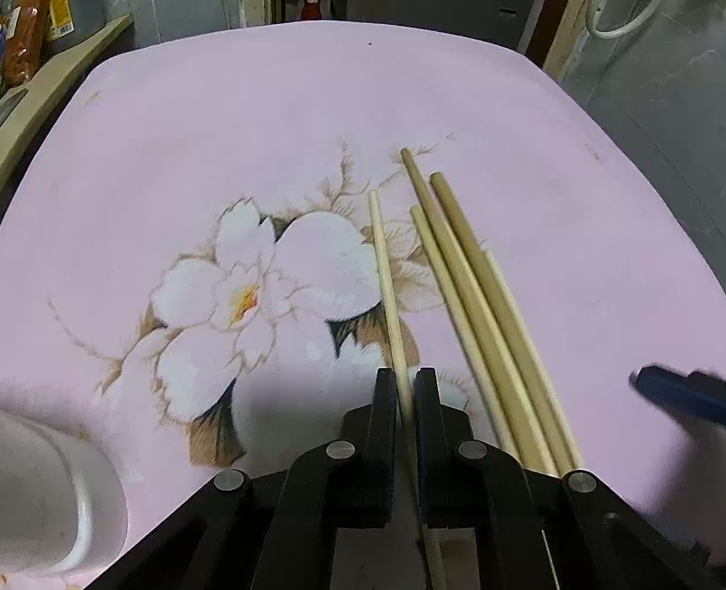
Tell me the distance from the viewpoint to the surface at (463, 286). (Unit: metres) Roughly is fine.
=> 0.14 m
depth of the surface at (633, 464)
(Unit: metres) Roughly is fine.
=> 0.11 m
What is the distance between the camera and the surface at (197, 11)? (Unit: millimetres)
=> 434 mm
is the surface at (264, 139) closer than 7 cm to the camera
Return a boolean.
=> false
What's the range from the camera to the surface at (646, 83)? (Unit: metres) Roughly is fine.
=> 0.51 m
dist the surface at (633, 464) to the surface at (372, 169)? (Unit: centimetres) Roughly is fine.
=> 19 cm
